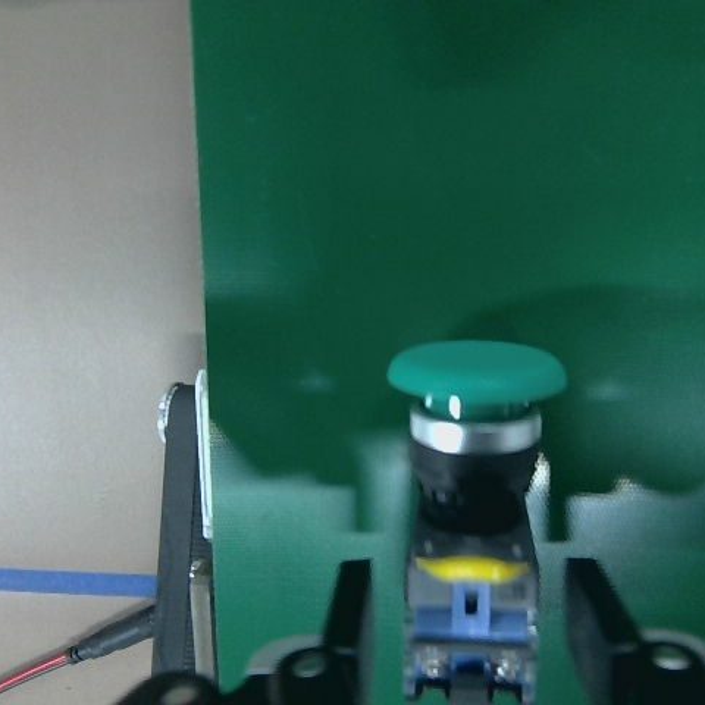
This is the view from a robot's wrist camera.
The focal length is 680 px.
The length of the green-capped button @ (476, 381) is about 0.043 metres.
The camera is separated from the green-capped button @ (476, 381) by 0.152 metres.
